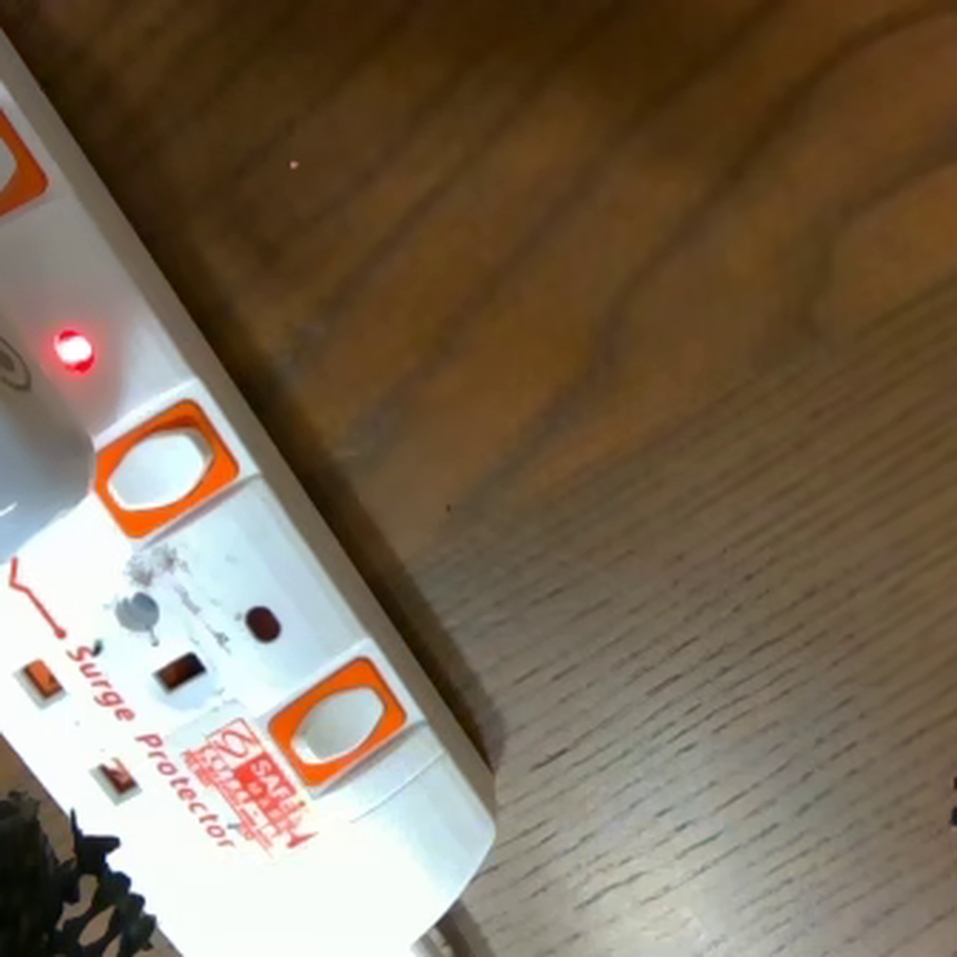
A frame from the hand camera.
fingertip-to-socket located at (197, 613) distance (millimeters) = 79
